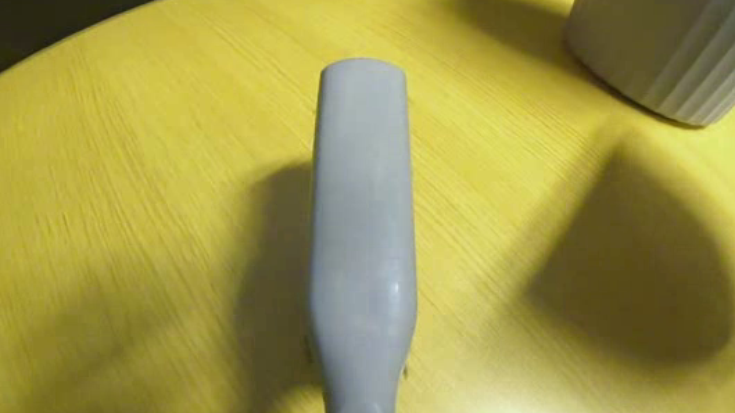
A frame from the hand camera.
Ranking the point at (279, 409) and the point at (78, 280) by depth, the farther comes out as the point at (78, 280).
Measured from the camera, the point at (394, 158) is 15.2 cm away.
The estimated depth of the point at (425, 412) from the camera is 17.9 cm.
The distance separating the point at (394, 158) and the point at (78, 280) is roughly 18.1 cm.
